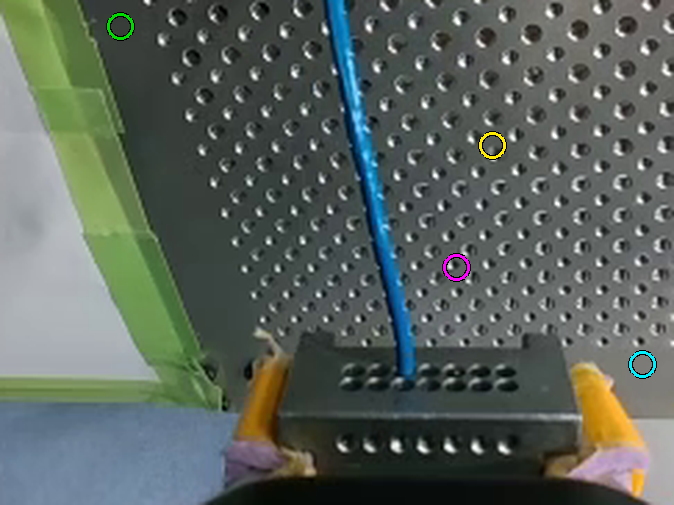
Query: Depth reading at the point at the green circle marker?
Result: The range from the camera to the point at the green circle marker is 405 mm.
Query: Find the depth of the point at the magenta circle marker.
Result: The point at the magenta circle marker lies at roughly 455 mm from the camera.
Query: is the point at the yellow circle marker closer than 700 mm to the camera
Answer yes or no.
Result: yes
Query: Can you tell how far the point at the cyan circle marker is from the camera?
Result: The depth of the point at the cyan circle marker is 472 mm.
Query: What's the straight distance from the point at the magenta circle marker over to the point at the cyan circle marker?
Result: Straight-line distance, the point at the magenta circle marker to the point at the cyan circle marker: 127 mm.
